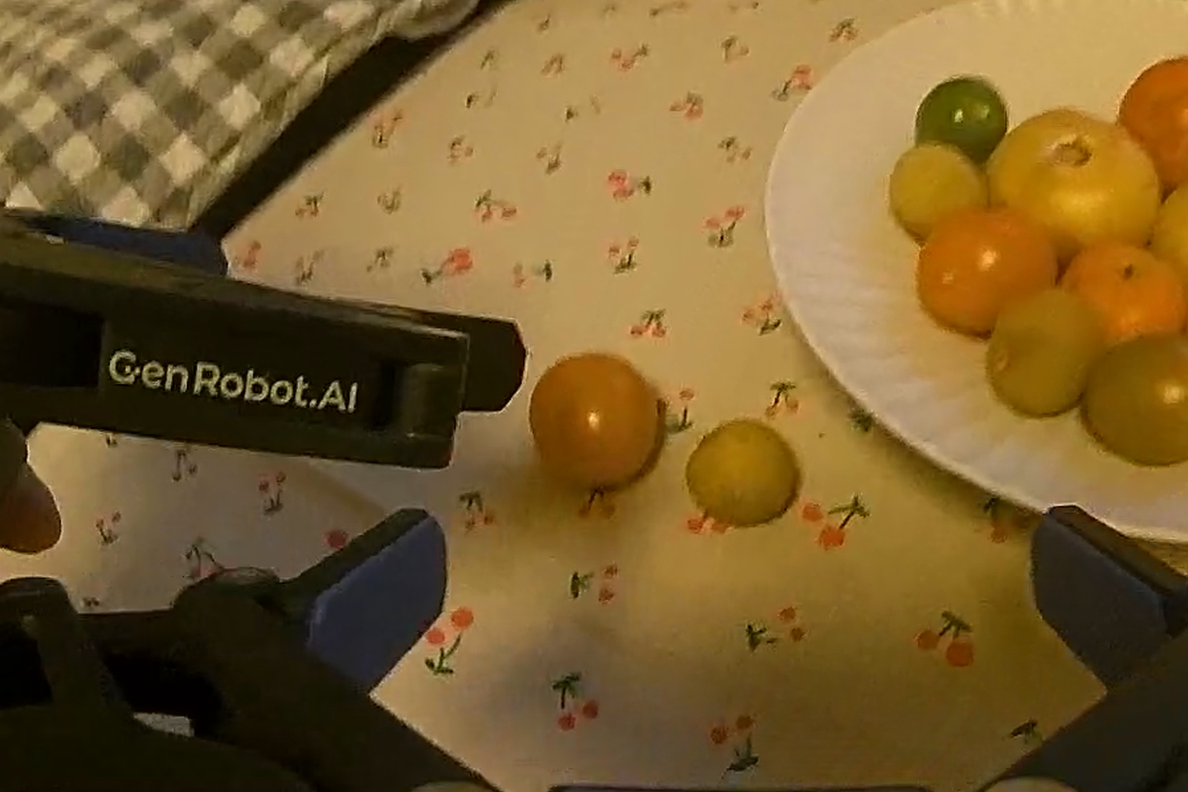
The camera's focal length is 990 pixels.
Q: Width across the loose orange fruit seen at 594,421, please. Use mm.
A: ~35 millimetres
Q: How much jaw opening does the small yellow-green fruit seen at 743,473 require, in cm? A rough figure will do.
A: ~3 centimetres
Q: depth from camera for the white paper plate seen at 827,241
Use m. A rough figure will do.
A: ~0.26 metres
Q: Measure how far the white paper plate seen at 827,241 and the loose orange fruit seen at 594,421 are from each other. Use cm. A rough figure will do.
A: ~8 centimetres
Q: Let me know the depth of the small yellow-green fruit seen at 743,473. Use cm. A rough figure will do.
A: ~23 centimetres
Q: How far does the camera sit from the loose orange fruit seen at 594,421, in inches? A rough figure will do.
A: ~9 inches
